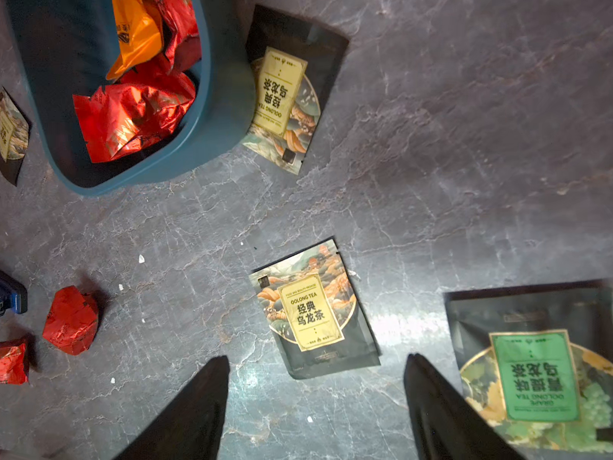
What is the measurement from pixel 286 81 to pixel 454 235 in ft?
0.49

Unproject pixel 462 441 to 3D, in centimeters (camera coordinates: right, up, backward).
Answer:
(3.7, -4.6, -6.1)

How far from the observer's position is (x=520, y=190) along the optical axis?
5.66 inches

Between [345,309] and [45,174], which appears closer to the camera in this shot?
[345,309]

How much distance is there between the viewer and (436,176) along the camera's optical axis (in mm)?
159

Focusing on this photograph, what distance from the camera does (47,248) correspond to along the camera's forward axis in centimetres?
33.4

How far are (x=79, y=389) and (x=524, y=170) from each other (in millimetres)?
517

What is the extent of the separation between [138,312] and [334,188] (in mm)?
249

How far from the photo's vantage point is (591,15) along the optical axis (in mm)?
123

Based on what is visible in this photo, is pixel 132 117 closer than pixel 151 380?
Yes

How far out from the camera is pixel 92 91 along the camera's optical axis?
0.748 ft

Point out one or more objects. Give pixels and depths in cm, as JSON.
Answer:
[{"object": "grey table", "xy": [467, 158], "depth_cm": 15.1}, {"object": "teal plastic storage box", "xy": [220, 120], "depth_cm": 15.7}]

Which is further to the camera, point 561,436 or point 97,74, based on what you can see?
point 97,74

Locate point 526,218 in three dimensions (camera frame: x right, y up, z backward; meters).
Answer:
(0.126, 0.006, -0.144)

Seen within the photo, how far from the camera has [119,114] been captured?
19.6 centimetres

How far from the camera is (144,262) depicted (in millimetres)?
269

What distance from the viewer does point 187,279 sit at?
0.819 ft

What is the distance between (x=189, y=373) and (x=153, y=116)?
0.742ft
